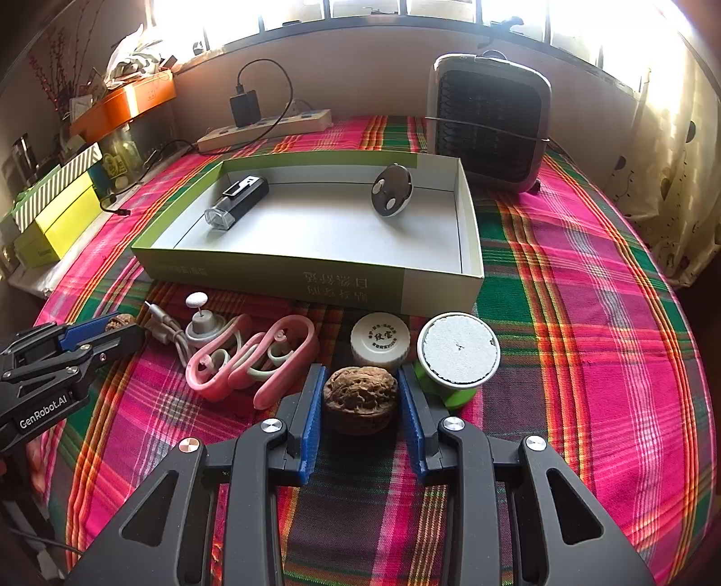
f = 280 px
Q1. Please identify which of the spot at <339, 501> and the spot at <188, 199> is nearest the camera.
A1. spot at <339, 501>

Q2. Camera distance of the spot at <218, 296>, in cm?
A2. 16.7

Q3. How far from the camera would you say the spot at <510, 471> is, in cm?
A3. 6.2

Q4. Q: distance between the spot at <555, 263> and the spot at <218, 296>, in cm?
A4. 24.2

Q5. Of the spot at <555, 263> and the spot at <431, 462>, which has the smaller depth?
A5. spot at <431, 462>

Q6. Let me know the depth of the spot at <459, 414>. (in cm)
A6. 11.3

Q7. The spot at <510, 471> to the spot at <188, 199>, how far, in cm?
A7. 29.1

